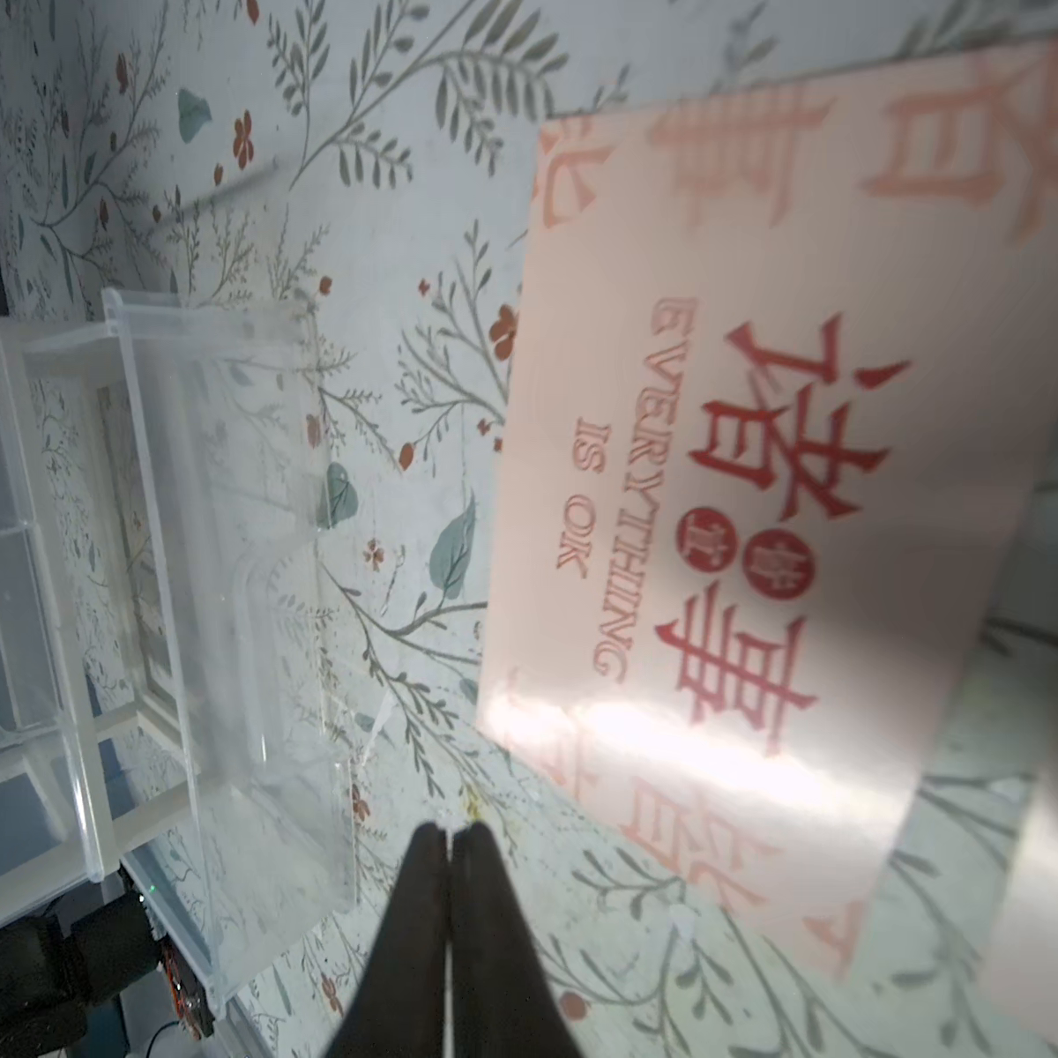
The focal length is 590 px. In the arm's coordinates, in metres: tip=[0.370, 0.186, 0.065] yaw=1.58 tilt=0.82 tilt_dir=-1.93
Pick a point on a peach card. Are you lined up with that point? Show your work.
Peach card: at (821, 266)
Where the gripper would land if lowered vertically: (638, 724)
Error right in the image ≈ 0.028 m
Error up in the image ≈ 0.088 m
Image right, in the arm's axes = (cos(yaw), sin(yaw)) = (cos(1.58), sin(1.58)) = (-0.009, 1.000)
Image up, in the arm's axes = (-sin(yaw), cos(yaw)) = (-1.000, -0.009)
Move = error right × image right + error up × image up = 0.028 × (-0.009, 1.000) + 0.088 × (-1.000, -0.009) = (-0.088, 0.027) m
Goal = tip + move = (0.370, 0.186) + (-0.088, 0.027) = (0.282, 0.213) m
Distance to move = √((-0.088)² + 0.027²) = 0.092 m
Lined up (within 0.02 m)? 0.092 ≥ 0.02, so no
